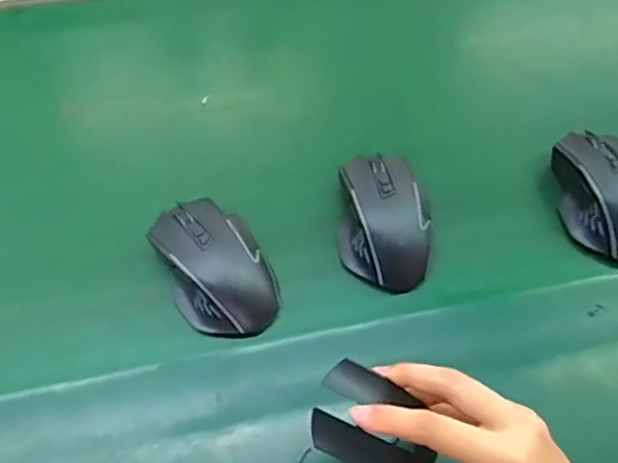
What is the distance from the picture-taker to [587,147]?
0.540 meters

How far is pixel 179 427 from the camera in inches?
16.97

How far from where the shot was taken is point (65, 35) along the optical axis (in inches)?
30.52

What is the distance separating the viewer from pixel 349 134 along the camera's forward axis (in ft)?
2.933

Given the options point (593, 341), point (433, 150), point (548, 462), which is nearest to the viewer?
point (548, 462)

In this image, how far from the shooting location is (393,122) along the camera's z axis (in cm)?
86.5

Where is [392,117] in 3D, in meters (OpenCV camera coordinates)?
(0.108, -0.148, 0.862)

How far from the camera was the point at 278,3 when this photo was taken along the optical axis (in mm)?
795

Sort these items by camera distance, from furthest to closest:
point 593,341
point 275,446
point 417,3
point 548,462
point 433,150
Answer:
point 433,150
point 417,3
point 593,341
point 275,446
point 548,462

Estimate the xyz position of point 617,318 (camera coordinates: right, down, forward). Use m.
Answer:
(0.231, 0.065, 0.488)

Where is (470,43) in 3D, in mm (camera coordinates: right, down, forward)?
(182, -211, 751)

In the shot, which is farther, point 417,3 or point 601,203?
point 417,3

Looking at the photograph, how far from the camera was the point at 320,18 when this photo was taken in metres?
0.808

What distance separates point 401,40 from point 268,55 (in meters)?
0.169

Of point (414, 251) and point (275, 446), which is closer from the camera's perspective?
point (275, 446)

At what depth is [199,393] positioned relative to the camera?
44.5cm

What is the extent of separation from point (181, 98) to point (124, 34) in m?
0.107

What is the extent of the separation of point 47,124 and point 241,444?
0.557m

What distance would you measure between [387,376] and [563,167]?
0.943 ft

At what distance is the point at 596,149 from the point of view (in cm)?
53.8

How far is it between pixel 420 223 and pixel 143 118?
491 mm

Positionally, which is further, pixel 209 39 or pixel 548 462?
pixel 209 39

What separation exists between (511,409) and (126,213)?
27.05 inches
